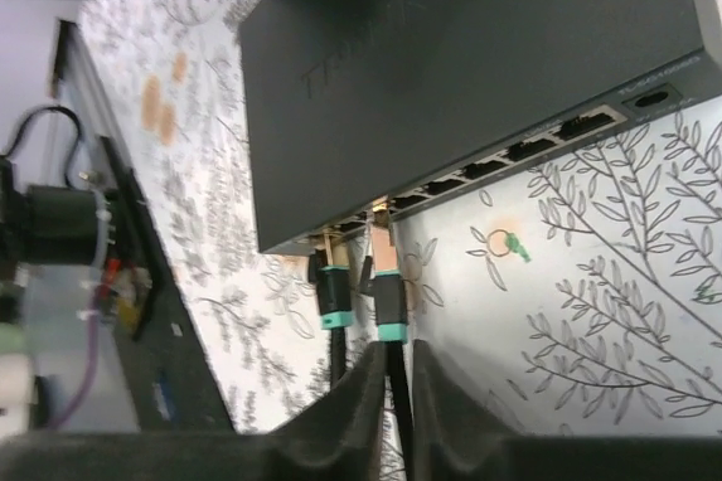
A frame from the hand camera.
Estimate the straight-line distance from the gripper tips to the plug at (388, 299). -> 1.7 cm
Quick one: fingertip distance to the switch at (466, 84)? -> 7.7 cm
